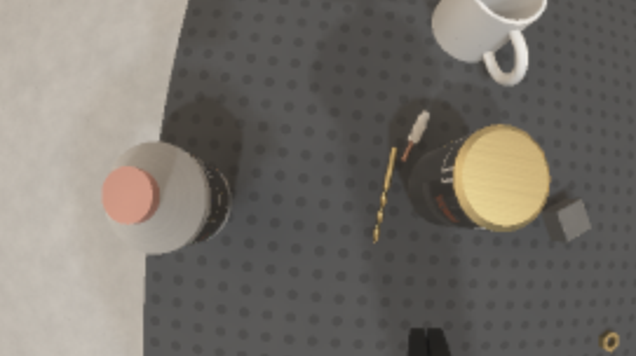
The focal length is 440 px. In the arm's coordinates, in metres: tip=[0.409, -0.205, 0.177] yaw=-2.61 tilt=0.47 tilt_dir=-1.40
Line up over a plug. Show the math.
Plug: at (416, 134)
Spot straight below the gripper: (336, 244)
Error right in the picture ≈ 0.064 m
Error up in the picture ≈ 0.092 m
Picture right, in the arm's axes = (cos(yaw), sin(yaw)) = (cos(-2.61), sin(-2.61)) = (-0.862, -0.507)
Picture up, in the arm's axes = (-sin(yaw), cos(yaw)) = (0.507, -0.862)
Move = error right × picture right + error up × picture up = 0.064 × (-0.862, -0.507) + 0.092 × (0.507, -0.862) = (-0.009, -0.112) m
Goal = tip + move = (0.409, -0.205) + (-0.009, -0.112) = (0.400, -0.317) m
Distance to move = √((-0.009)² + (-0.112)²) = 0.112 m
Lined up already (within 0.02 m)? 0.112 ≥ 0.02, so no
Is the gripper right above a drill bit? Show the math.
Drill bit: at (386, 188)
Spot straight below the gripper: (336, 244)
Error right in the picture ≈ 0.039 m
Error up in the picture ≈ 0.047 m
Picture right, in the arm's axes = (cos(yaw), sin(yaw)) = (cos(-2.61), sin(-2.61)) = (-0.862, -0.507)
Picture up, in the arm's axes = (-sin(yaw), cos(yaw)) = (0.507, -0.862)
Move = error right × picture right + error up × picture up = 0.039 × (-0.862, -0.507) + 0.047 × (0.507, -0.862) = (-0.010, -0.060) m
Goal = tip + move = (0.409, -0.205) + (-0.010, -0.060) = (0.399, -0.265) m
Distance to move = √((-0.010)² + (-0.060)²) = 0.061 m
Lined up (within 0.02 m)? 0.061 ≥ 0.02, so no
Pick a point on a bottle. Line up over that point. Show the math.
Bottle: at (170, 197)
Spot straight below the gripper: (336, 244)
Error right in the picture ≈ -0.103 m
Error up in the picture ≈ 0.032 m
Picture right, in the arm's axes = (cos(yaw), sin(yaw)) = (cos(-2.61), sin(-2.61)) = (-0.862, -0.507)
Picture up, in the arm's axes = (-sin(yaw), cos(yaw)) = (0.507, -0.862)
Move = error right × picture right + error up × picture up = -0.103 × (-0.862, -0.507) + 0.032 × (0.507, -0.862) = (0.105, 0.025) m
Goal = tip + move = (0.409, -0.205) + (0.105, 0.025) = (0.514, -0.180) m
Distance to move = √(0.105² + 0.025²) = 0.108 m
Lined up already (within 0.02 m)? 0.108 ≥ 0.02, so no
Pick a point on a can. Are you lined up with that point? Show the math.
Can: at (482, 181)
Spot straight below the gripper: (336, 244)
Error right in the picture ≈ 0.075 m
Error up in the picture ≈ 0.046 m
Picture right, in the arm's axes = (cos(yaw), sin(yaw)) = (cos(-2.61), sin(-2.61)) = (-0.862, -0.507)
Picture up, in the arm's axes = (-sin(yaw), cos(yaw)) = (0.507, -0.862)
Move = error right × picture right + error up × picture up = 0.075 × (-0.862, -0.507) + 0.046 × (0.507, -0.862) = (-0.041, -0.078) m
Goal = tip + move = (0.409, -0.205) + (-0.041, -0.078) = (0.368, -0.283) m
Distance to move = √((-0.041)² + (-0.078)²) = 0.088 m
Lined up (within 0.02 m)? 0.088 ≥ 0.02, so no
